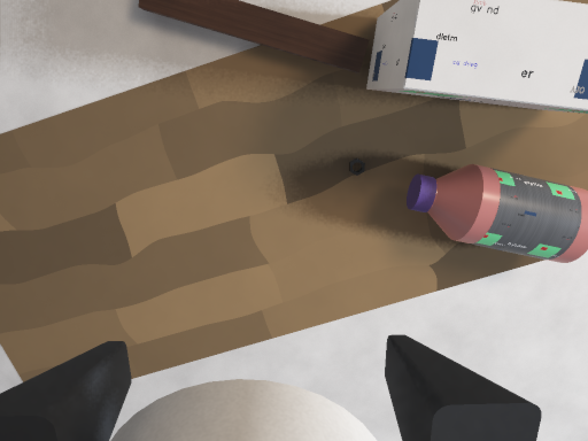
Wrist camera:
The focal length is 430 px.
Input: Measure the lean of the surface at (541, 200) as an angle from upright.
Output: approx. 54°
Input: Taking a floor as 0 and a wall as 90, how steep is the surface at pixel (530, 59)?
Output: approx. 0°
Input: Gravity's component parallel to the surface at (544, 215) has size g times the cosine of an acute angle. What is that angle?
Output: approx. 74°
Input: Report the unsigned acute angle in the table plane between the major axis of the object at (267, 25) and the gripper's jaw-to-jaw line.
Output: approx. 16°
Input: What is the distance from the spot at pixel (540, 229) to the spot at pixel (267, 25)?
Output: approx. 26 cm
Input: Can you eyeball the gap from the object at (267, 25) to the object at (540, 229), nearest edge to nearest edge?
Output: approx. 9 cm
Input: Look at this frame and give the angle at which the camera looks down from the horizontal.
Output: approx. 73°
